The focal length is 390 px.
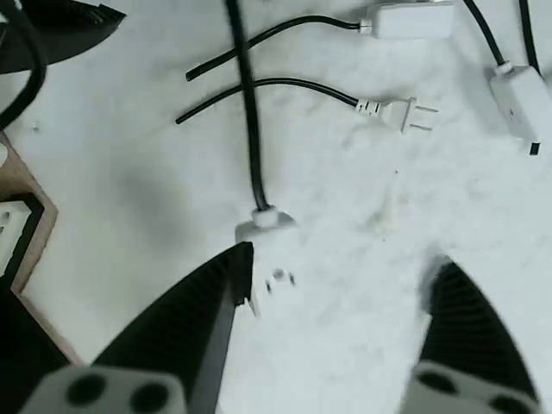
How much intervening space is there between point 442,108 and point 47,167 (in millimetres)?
271

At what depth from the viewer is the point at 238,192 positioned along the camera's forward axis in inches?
10.57

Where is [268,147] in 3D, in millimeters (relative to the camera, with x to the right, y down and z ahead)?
(-2, -37, 268)

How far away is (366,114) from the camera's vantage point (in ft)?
0.897

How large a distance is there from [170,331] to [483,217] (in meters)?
0.265

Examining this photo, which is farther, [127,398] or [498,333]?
[498,333]

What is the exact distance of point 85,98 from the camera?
0.833 ft

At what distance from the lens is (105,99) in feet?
0.837

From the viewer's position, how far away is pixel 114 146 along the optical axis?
258mm

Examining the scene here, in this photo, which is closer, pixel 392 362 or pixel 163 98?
pixel 163 98

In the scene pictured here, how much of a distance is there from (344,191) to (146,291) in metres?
0.153

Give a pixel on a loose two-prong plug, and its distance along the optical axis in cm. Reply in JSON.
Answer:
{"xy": [398, 111], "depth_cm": 27.3}

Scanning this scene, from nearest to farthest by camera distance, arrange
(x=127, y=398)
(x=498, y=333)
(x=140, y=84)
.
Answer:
(x=127, y=398) < (x=498, y=333) < (x=140, y=84)

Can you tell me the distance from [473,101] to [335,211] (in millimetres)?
126

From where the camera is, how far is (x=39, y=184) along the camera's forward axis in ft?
0.836

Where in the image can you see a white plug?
[263, 228]

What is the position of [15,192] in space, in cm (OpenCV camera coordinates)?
(-16.3, -0.6, 25.0)

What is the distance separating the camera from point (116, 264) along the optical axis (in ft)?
0.863

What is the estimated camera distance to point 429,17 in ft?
0.776
